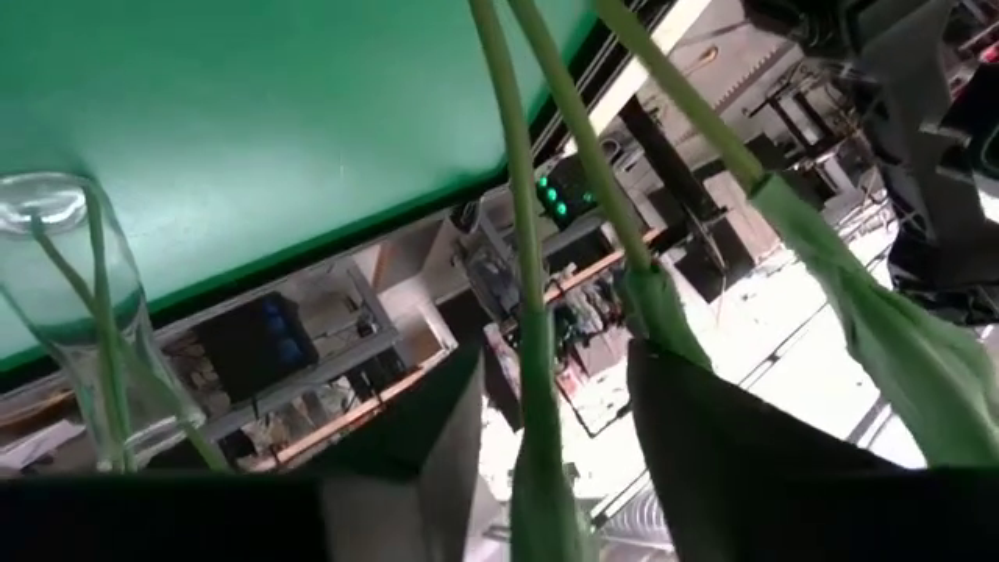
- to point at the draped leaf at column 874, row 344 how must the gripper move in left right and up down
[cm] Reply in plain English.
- Pointing the fingers straight at the draped leaf at column 874, row 344 calls for a shift of 6.9 centimeters to the right and 0.5 centimeters up.
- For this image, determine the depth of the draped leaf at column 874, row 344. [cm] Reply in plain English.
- In this image, the depth of the draped leaf at column 874, row 344 is roughly 10.6 centimeters.
